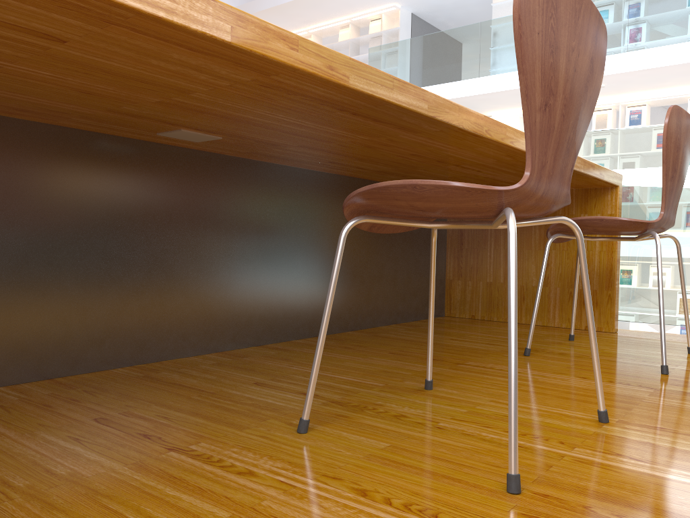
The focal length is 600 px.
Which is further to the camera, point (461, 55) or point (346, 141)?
point (461, 55)

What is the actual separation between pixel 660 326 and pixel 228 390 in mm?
1099

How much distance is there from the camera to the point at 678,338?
2.16 metres

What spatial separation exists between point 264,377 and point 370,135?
23.8 inches

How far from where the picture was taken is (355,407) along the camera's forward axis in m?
1.14

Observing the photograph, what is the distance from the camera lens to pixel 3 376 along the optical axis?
1237 mm

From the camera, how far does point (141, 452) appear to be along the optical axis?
866 mm

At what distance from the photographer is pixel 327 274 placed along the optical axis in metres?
2.06

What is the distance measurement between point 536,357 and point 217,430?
1065 millimetres

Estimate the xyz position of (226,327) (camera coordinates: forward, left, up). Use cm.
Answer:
(170, 34, -20)

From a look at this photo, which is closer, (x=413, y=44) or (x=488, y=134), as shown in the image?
(x=488, y=134)

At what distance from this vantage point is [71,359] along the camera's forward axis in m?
1.35

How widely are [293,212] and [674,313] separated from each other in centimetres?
151

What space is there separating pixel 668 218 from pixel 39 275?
163cm

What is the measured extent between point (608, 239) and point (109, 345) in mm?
1416

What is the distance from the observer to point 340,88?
0.96 meters

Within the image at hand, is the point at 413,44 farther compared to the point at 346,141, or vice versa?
the point at 413,44

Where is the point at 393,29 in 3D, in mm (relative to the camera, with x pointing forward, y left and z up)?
(10014, -819, 3845)

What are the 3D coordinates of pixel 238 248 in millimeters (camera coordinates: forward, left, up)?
(1732, 310, 30)

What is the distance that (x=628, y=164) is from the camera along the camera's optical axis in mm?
2363

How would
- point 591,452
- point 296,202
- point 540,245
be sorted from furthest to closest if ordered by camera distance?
point 540,245, point 296,202, point 591,452

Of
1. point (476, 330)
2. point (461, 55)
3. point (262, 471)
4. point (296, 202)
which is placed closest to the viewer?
point (262, 471)

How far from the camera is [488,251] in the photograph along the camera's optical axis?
2.59 meters
